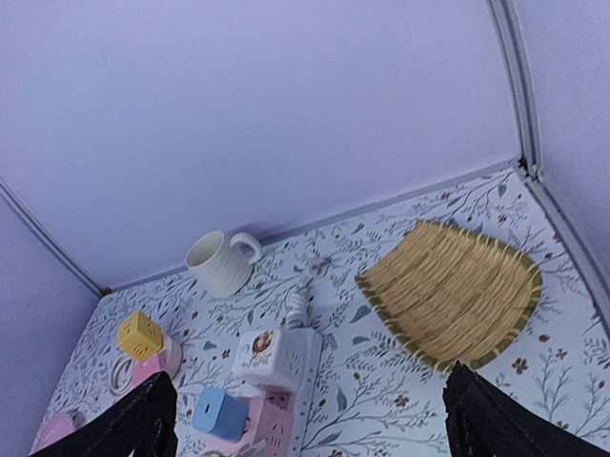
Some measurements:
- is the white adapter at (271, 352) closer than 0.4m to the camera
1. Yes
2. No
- 1
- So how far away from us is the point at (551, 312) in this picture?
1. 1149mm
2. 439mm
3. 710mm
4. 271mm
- 4
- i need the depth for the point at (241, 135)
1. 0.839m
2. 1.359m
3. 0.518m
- 3
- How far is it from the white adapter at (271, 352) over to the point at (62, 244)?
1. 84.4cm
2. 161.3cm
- 1
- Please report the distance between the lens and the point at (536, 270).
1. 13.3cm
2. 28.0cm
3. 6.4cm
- 2
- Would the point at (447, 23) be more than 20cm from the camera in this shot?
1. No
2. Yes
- 2
